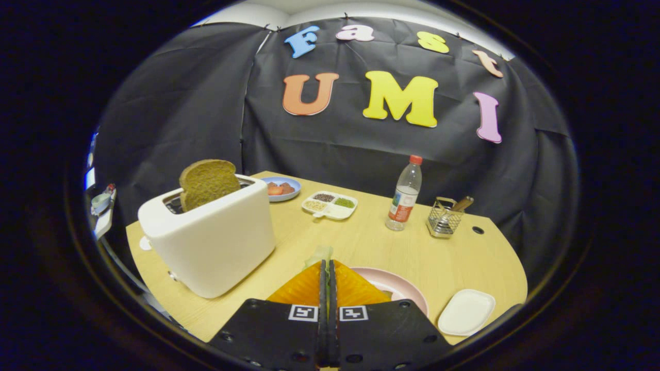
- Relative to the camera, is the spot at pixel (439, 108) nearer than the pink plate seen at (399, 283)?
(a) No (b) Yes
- a
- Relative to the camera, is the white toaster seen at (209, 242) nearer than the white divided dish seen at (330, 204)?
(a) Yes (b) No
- a
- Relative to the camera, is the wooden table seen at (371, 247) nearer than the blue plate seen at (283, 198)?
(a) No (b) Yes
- b
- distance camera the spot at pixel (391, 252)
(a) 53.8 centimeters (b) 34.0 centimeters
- b
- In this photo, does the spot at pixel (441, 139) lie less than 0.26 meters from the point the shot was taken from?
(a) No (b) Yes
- a
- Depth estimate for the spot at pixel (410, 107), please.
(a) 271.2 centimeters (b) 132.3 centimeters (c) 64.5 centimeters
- c
